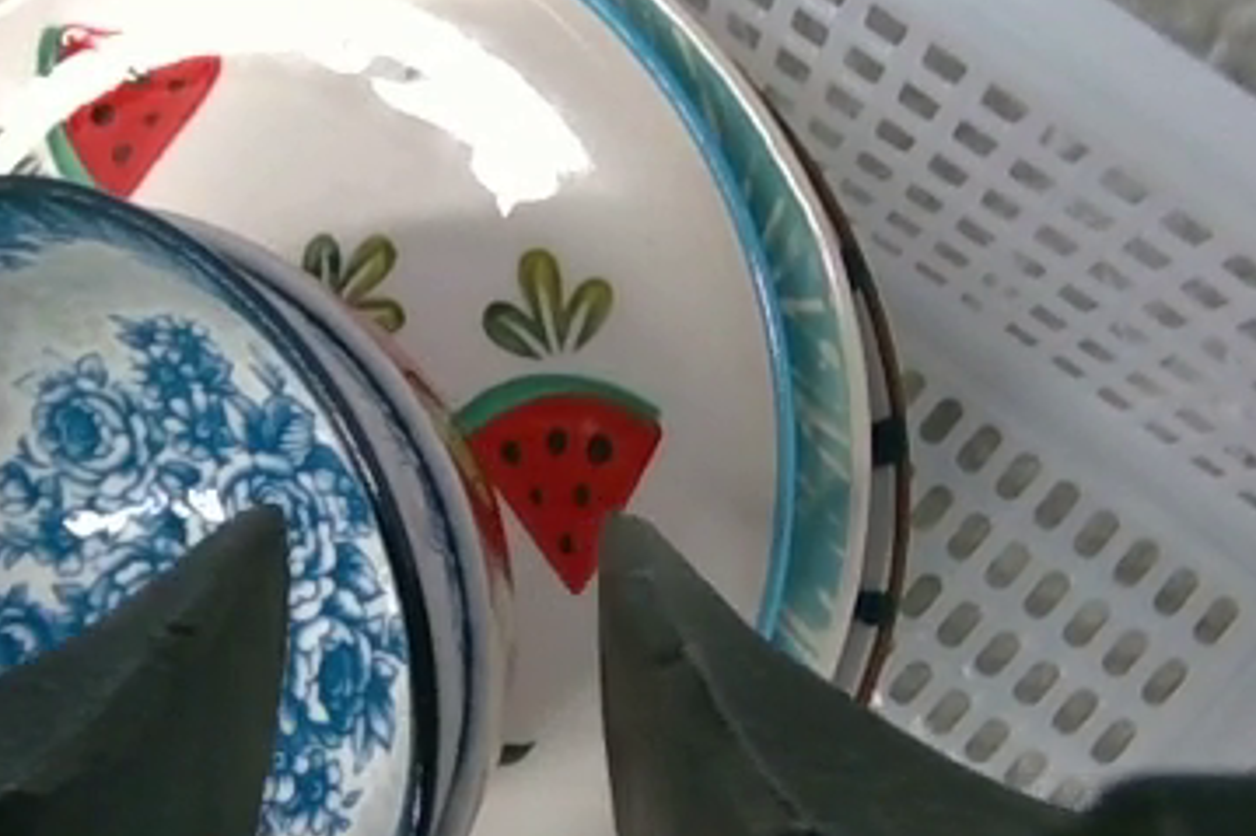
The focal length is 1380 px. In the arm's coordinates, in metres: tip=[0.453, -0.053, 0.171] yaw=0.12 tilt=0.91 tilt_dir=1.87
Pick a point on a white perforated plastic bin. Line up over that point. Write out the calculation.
White perforated plastic bin: at (1247, 428)
Where the gripper would land: (446, 543)
Error right in the picture ≈ 0.113 m
Error up in the picture ≈ 0.011 m
Picture right, in the arm's axes = (cos(yaw), sin(yaw)) = (cos(0.12), sin(0.12)) = (0.993, 0.120)
Picture up, in the arm's axes = (-sin(yaw), cos(yaw)) = (-0.120, 0.993)
Move = error right · picture right + error up · picture up = 0.113 · (0.993, 0.120) + 0.011 · (-0.120, 0.993) = (0.111, 0.024) m
New position = tip + move = (0.453, -0.053) + (0.111, 0.024) = (0.564, -0.029) m
Distance to move = √(0.111² + 0.024²) = 0.114 m
Lined up before moving (within 0.02 m)? 0.114 ≥ 0.02, so no
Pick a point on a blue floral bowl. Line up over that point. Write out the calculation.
Blue floral bowl: at (5, 393)
Where the gripper would land: (446, 543)
Error right in the picture ≈ -0.077 m
Error up in the picture ≈ 0.016 m
Picture right, in the arm's axes = (cos(yaw), sin(yaw)) = (cos(0.12), sin(0.12)) = (0.993, 0.120)
Picture up, in the arm's axes = (-sin(yaw), cos(yaw)) = (-0.120, 0.993)
Move = error right · picture right + error up · picture up = -0.077 · (0.993, 0.120) + 0.016 · (-0.120, 0.993) = (-0.078, 0.007) m
New position = tip + move = (0.453, -0.053) + (-0.078, 0.007) = (0.375, -0.046) m
Distance to move = √((-0.078)² + 0.007²) = 0.078 m
Lined up before moving (within 0.02 m)? 0.078 ≥ 0.02, so no
